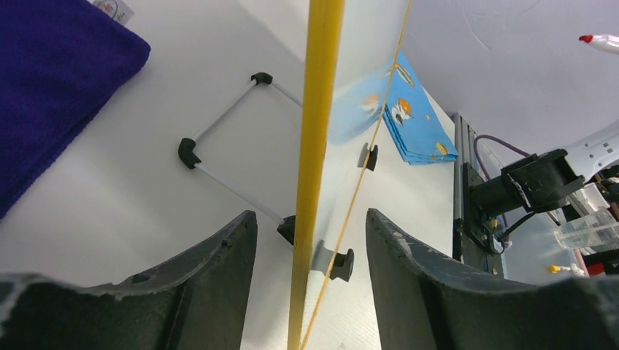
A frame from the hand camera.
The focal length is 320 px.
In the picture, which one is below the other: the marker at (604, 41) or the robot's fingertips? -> The robot's fingertips.
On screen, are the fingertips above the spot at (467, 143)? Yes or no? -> No.
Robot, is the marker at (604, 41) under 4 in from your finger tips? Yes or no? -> No.
